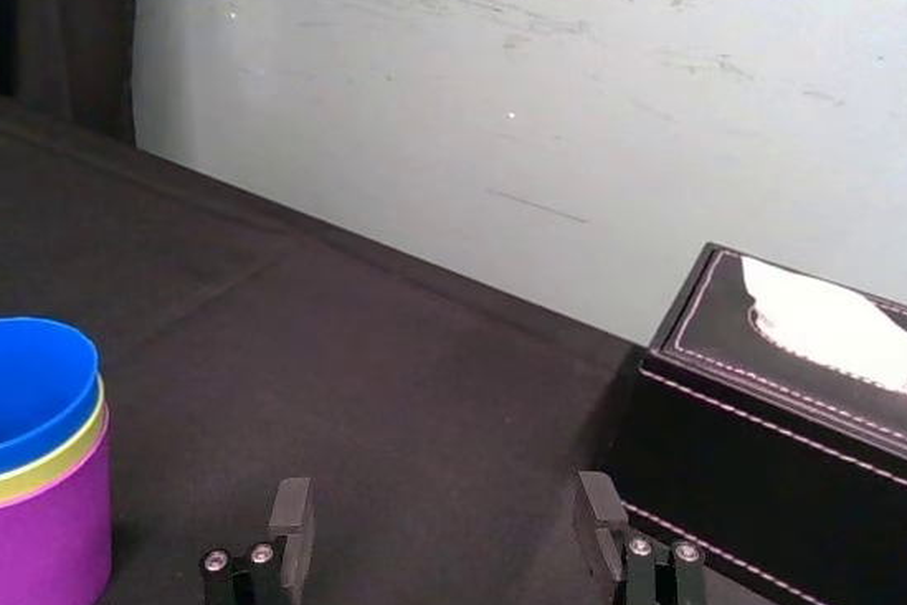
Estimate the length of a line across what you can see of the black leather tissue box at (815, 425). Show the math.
True size ≈ 13.6 cm
Endpoints: (755, 588), (865, 294)
Apparent size = √((865 − 755)² + (588 − 294)²) = 314 px
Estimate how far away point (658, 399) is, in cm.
26.7
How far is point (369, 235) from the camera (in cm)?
85.6
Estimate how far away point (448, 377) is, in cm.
38.2
